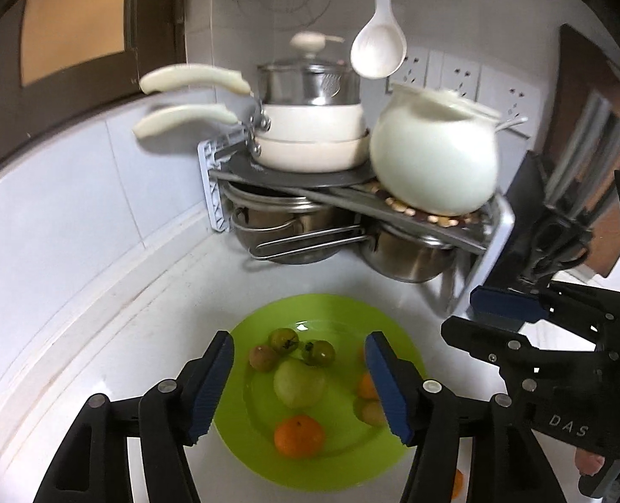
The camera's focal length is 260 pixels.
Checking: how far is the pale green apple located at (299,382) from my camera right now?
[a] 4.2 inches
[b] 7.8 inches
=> [b]
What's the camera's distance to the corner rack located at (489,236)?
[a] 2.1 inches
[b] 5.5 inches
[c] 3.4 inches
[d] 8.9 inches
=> [d]
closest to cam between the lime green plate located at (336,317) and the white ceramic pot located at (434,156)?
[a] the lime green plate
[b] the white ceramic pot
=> [b]
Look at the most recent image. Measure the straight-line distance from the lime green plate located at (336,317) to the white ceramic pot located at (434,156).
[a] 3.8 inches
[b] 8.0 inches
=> [b]
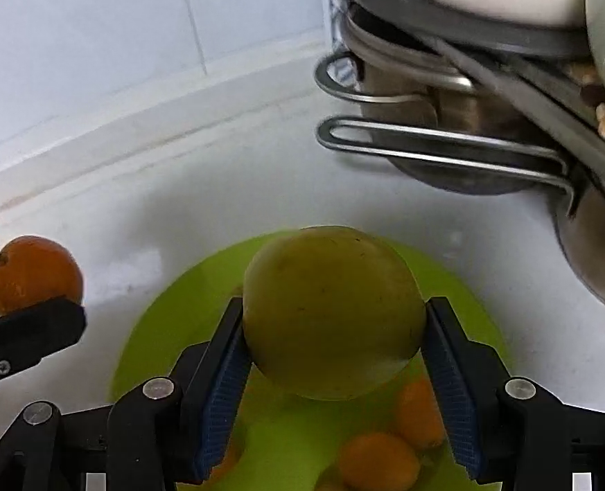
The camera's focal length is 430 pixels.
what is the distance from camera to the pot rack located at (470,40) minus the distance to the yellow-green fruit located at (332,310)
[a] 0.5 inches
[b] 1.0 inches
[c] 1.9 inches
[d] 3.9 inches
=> [d]
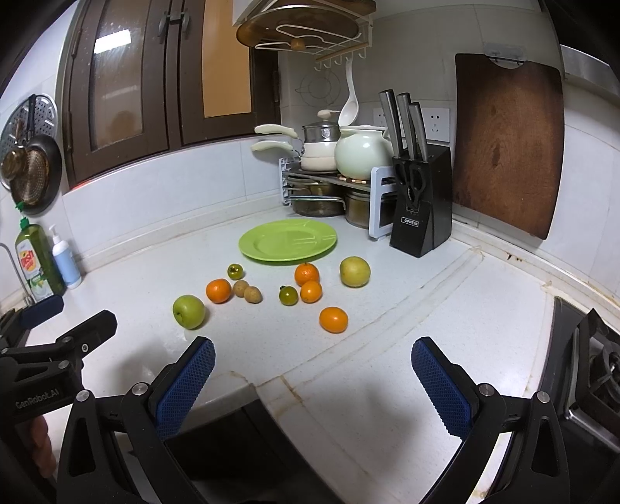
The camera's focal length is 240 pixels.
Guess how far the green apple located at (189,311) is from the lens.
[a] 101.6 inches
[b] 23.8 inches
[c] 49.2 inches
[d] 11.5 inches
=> [d]
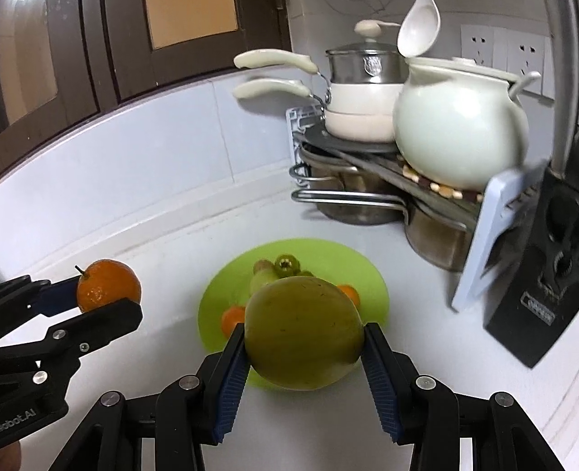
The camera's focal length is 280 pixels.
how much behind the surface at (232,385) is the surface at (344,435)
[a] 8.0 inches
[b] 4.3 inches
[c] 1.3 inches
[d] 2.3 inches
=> [b]
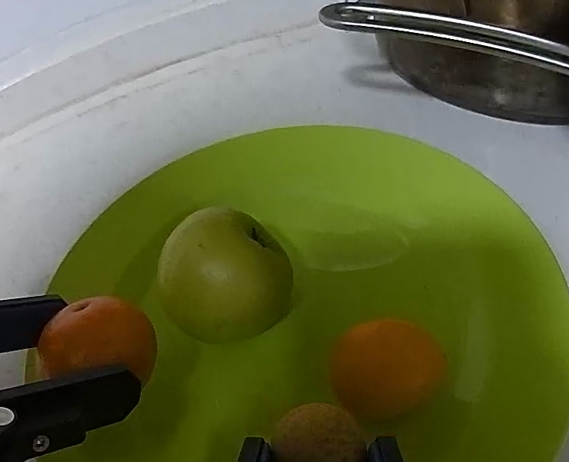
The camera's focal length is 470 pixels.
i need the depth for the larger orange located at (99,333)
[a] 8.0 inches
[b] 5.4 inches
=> [b]
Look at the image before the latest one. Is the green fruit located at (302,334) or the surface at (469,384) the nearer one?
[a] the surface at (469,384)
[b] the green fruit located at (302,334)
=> [b]
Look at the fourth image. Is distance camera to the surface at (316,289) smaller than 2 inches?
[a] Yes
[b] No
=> [b]
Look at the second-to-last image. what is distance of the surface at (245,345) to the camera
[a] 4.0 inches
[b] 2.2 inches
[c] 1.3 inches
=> [a]
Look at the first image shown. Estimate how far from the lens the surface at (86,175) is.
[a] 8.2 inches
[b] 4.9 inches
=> [a]
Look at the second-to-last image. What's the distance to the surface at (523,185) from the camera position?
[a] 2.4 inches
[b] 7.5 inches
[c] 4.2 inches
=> [b]
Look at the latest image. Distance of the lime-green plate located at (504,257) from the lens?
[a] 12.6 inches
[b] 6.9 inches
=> [b]
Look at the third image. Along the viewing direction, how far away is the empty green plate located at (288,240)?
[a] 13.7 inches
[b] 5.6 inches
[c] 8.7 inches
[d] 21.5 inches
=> [d]
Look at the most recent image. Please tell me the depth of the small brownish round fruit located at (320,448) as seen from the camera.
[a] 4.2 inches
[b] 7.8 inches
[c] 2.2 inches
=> [a]
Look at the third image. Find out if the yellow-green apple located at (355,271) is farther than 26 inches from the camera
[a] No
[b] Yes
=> [a]
